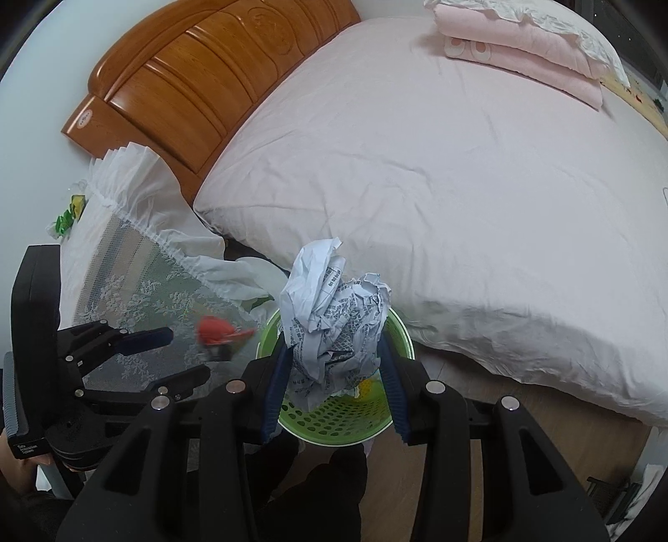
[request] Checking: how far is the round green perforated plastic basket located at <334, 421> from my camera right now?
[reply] 43.8 centimeters
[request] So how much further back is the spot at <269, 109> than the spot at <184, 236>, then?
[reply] 39.9 centimeters
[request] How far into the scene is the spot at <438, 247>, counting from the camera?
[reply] 41.5 centimeters
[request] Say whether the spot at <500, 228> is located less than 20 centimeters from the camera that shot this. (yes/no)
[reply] no
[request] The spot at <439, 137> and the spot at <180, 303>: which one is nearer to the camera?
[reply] the spot at <180, 303>
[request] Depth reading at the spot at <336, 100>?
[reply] 64.2 centimeters
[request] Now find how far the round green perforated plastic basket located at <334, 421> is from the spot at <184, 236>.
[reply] 41.8 centimeters
